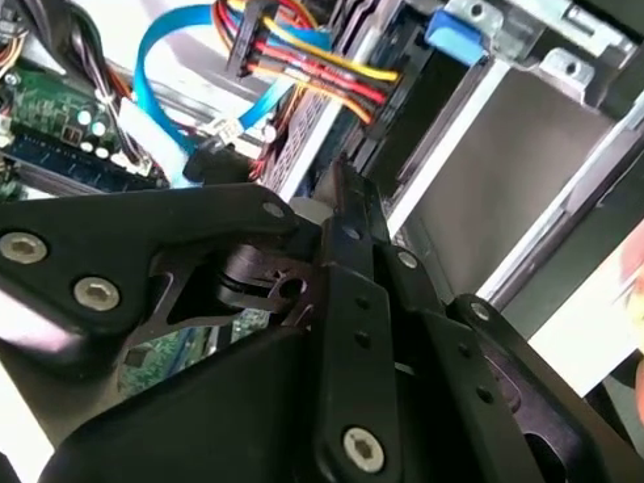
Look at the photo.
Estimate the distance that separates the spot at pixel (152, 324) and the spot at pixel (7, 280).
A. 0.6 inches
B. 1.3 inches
B
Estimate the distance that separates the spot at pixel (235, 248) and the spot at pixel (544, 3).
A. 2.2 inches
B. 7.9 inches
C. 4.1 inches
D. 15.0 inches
C
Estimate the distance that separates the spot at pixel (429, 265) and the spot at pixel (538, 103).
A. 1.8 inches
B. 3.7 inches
B
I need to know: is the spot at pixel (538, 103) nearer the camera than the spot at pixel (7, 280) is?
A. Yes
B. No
B
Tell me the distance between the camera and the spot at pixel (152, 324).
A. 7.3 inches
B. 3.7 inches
B
